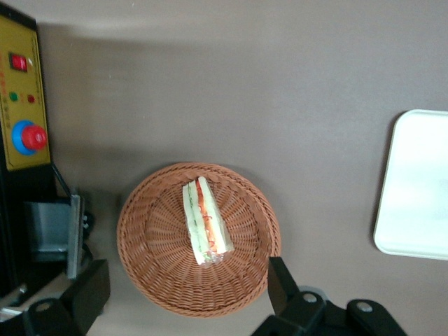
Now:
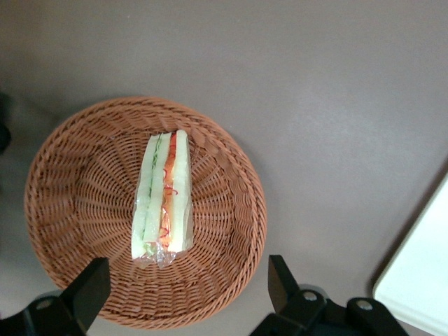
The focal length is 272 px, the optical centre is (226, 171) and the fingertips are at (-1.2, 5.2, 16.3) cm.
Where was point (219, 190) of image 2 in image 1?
[238, 206]
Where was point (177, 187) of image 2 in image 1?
[210, 214]
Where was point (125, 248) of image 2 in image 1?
[190, 265]
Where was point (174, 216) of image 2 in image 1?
[215, 232]
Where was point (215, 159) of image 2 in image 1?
[229, 186]
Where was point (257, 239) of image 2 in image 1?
[273, 230]
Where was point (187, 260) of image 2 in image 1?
[234, 260]
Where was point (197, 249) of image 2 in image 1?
[238, 251]
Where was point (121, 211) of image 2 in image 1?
[179, 241]
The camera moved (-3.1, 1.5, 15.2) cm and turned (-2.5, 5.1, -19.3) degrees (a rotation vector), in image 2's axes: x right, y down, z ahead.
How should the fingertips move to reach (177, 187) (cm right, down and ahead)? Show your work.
Match in image 1: (210, 214)
Lens distortion: small
Corrected for the turn = (210, 214) rotated by (2.5, -5.1, 19.3) degrees = (175, 191)
Shift in y = 191 - 187 = 4 px, too small to triangulate
Depth ≈ 27.8 cm
Right of the camera = (x - centre x) · depth / focal length = (177 - 226) · 27.8 / 272 = -5.0 cm
Down from the camera = (y - centre y) · depth / focal length = (187 - 171) · 27.8 / 272 = 1.6 cm
From the fingertips = (right, down, depth) - fingertips = (-5.0, 1.6, 27.8) - (-1.2, 5.2, 16.3) = (-3.8, -3.6, 11.5) cm
If I closed now, would that point be between the fingertips? no
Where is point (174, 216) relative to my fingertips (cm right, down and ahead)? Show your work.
Match in image 1: (215, 232)
Lens distortion: small
Corrected for the turn = (215, 232) rotated by (2.5, -5.1, 19.3) degrees = (174, 209)
Shift in y = 209 - 216 = -7 px, too small to triangulate
Depth ≈ 26.0 cm
Right of the camera = (x - centre x) · depth / focal length = (174 - 226) · 26.0 / 272 = -5.0 cm
Down from the camera = (y - centre y) · depth / focal length = (216 - 171) · 26.0 / 272 = 4.3 cm
From the fingertips = (right, down, depth) - fingertips = (-5.0, 4.3, 26.0) - (-1.2, 5.2, 16.3) = (-3.8, -0.9, 9.7) cm
If I closed now, would that point be between the fingertips? no
